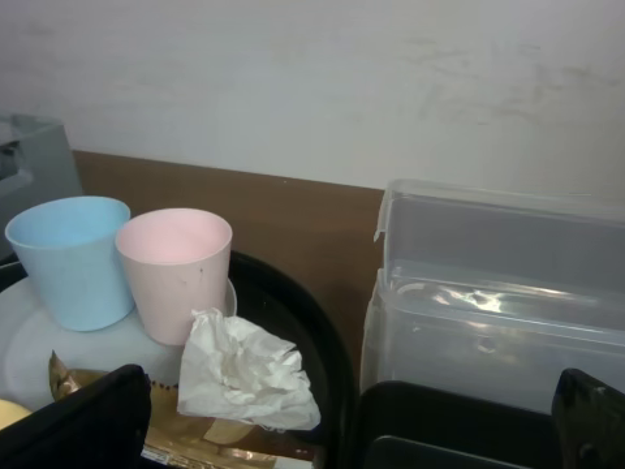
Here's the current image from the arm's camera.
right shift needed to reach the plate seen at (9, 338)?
No.
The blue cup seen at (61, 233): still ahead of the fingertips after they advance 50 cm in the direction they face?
No.
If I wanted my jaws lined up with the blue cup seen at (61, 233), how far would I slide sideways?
Close to 21.9 cm to the left.
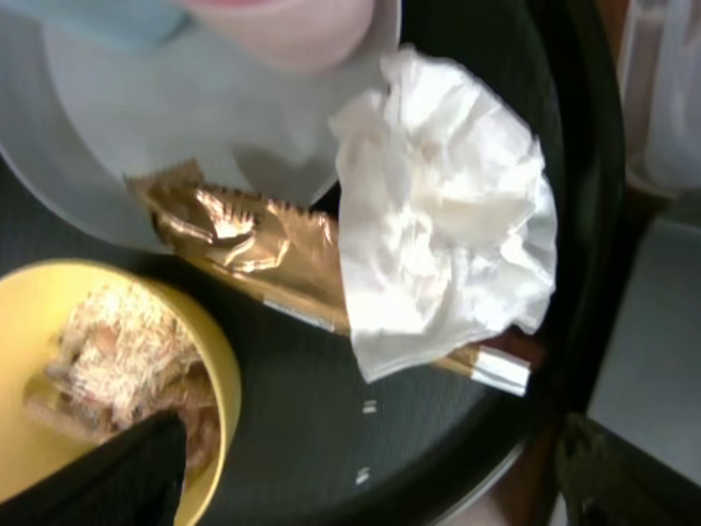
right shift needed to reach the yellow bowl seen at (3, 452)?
No.
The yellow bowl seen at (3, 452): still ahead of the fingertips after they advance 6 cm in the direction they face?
Yes.
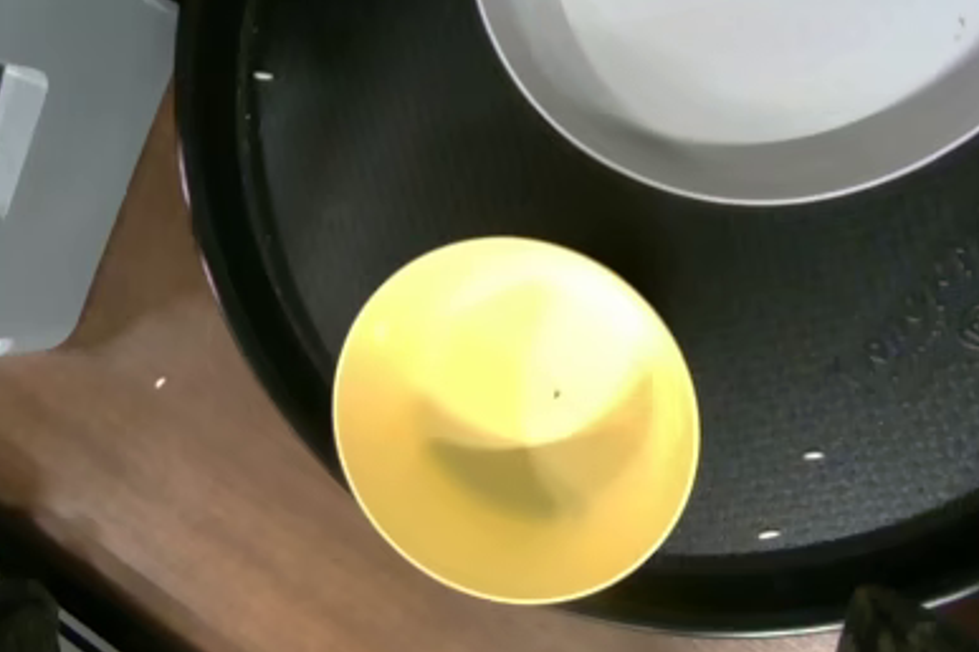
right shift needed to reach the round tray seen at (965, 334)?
Yes.
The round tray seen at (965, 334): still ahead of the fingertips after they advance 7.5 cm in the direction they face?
Yes.
